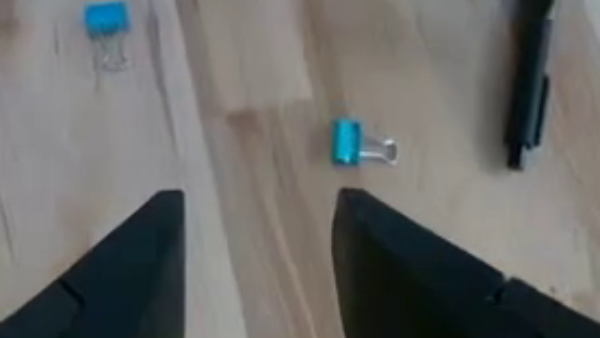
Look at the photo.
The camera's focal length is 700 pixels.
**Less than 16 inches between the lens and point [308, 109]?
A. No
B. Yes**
B

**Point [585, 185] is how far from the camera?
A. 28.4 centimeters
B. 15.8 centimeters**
A

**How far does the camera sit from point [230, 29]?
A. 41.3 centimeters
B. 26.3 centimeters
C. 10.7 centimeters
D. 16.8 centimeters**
B

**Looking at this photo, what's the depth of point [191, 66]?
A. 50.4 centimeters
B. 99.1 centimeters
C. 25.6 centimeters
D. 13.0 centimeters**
C

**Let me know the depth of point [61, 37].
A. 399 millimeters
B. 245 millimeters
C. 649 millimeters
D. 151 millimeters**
B

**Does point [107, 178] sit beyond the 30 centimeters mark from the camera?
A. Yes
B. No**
B

